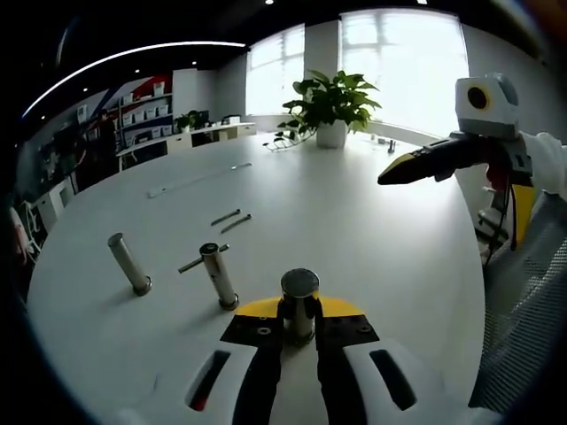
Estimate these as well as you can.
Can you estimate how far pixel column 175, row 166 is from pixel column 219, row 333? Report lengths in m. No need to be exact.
0.62
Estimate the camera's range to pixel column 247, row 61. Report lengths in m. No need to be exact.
3.09
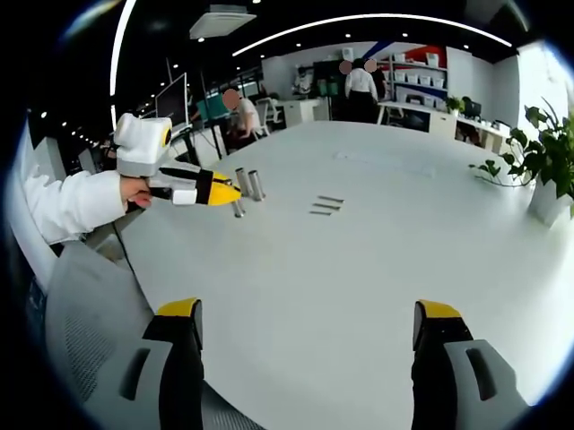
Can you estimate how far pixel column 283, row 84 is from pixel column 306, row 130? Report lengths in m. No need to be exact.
4.90
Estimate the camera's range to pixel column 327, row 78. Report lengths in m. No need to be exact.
3.07
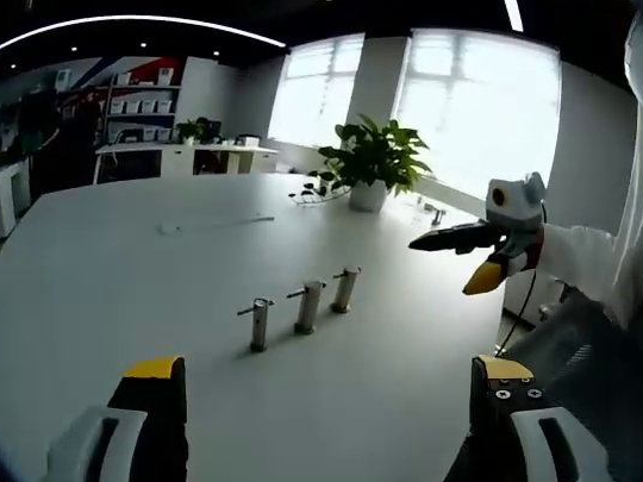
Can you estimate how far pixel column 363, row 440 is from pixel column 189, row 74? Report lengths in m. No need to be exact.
5.80
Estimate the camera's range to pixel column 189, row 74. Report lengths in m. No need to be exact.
3.81
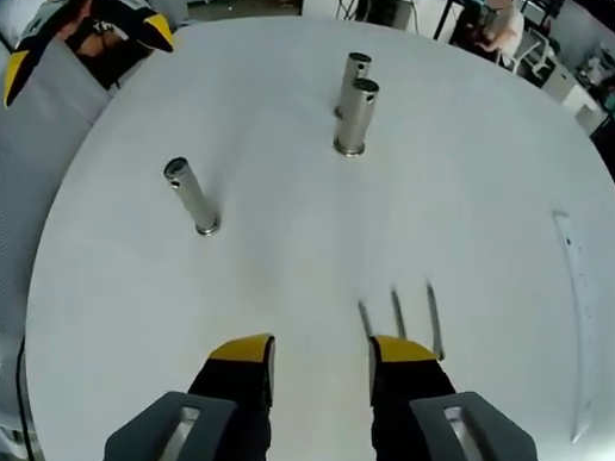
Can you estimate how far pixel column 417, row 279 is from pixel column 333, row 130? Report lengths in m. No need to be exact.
0.14
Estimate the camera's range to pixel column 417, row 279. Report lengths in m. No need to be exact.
0.16
